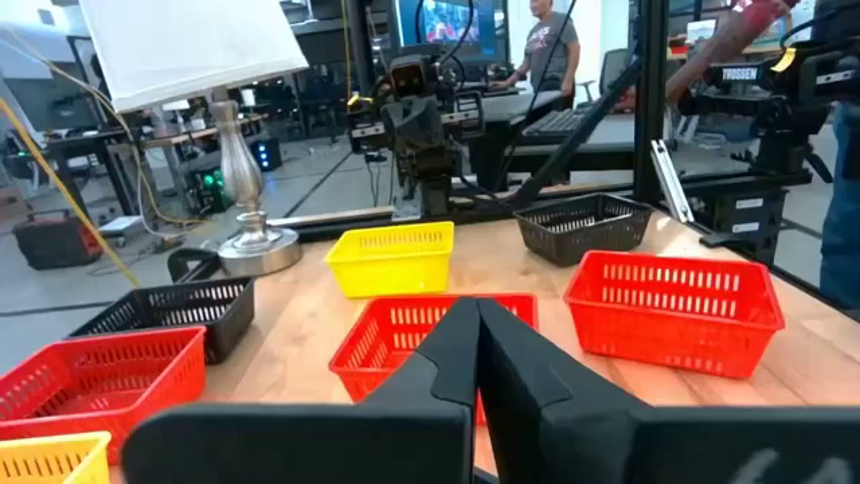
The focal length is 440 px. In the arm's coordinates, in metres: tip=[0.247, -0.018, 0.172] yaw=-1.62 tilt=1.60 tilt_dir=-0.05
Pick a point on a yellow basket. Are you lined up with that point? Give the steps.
Yellow basket: at (390, 260)
Where the gripper would land, going straight down: below the picture
Gap right in the picture ≈ -0.077 m
Gap up in the picture ≈ 0.375 m
Picture right, in the arm's axes = (cos(yaw), sin(yaw)) = (cos(-1.62), sin(-1.62)) = (-0.049, -0.999)
Picture up, in the arm's axes = (-sin(yaw), cos(yaw)) = (0.999, -0.049)
Move = gap right · picture right + gap up · picture up = -0.077 · (-0.049, -0.999) + 0.375 · (0.999, -0.049) = (0.378, 0.059) m
New position = tip + move = (0.247, -0.018) + (0.378, 0.059) = (0.625, 0.041) m
Length of the move = √(0.378² + 0.059²) = 0.383 m
Lined up (within 0.02 m)? 0.383 ≥ 0.02, so no
